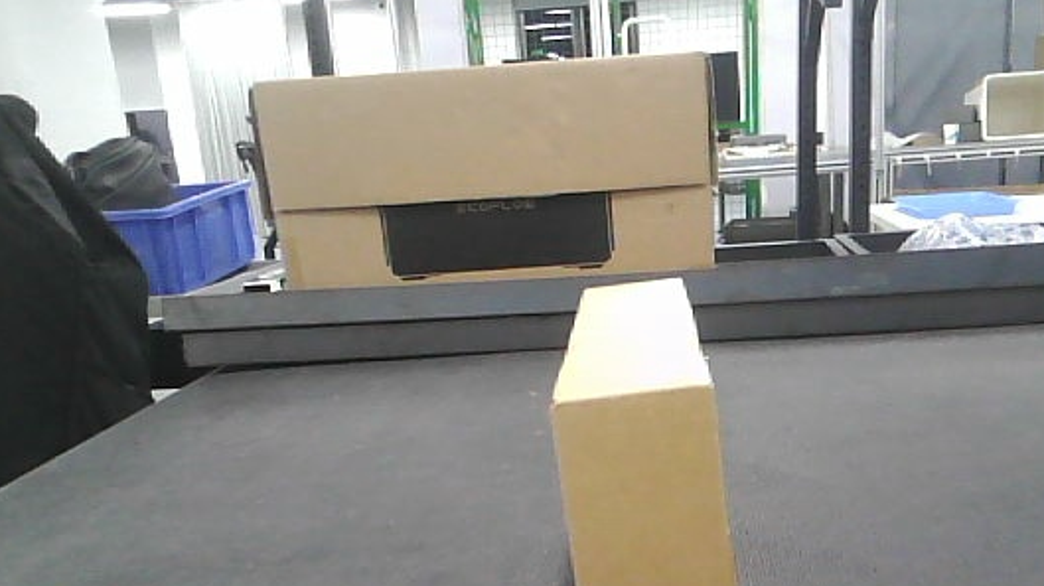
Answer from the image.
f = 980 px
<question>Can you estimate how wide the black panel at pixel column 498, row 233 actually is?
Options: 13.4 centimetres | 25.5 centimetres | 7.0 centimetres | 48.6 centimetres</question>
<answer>7.0 centimetres</answer>
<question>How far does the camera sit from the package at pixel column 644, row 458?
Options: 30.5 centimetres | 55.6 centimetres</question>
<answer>30.5 centimetres</answer>
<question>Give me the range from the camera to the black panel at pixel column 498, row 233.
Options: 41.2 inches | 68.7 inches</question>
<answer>41.2 inches</answer>
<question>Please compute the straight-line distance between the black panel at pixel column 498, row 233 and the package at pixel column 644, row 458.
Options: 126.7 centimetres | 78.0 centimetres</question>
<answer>78.0 centimetres</answer>
